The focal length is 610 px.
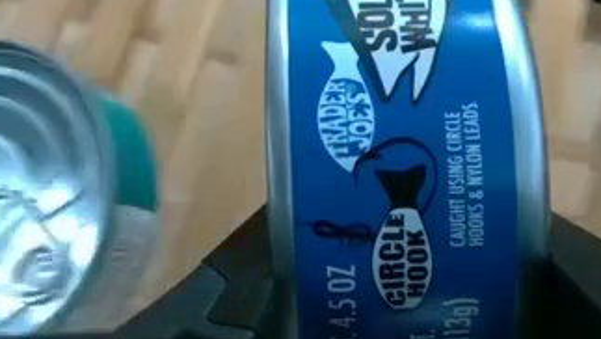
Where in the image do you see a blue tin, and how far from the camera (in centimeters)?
[410, 172], 7.2 centimeters

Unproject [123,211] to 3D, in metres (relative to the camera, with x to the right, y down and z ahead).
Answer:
(-0.044, 0.010, 0.157)

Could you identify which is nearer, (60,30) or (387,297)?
(387,297)

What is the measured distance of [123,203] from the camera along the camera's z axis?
0.515ft

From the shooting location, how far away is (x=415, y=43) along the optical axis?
0.244 feet

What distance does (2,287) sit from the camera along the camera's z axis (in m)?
0.156

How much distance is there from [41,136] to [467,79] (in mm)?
123

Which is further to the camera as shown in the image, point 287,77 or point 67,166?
point 67,166

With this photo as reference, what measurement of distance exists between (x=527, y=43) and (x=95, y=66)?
15.5cm

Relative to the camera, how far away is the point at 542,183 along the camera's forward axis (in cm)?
7.4

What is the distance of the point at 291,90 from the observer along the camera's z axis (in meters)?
0.075

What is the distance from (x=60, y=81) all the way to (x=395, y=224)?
0.392 feet

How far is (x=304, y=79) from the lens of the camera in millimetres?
75

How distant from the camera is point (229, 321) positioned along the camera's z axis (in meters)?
0.064

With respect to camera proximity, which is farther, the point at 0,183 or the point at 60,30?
the point at 60,30

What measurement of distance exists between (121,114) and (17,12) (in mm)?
75

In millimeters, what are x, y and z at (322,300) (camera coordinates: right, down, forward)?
(3, 16, 76)

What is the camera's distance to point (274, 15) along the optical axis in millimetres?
78
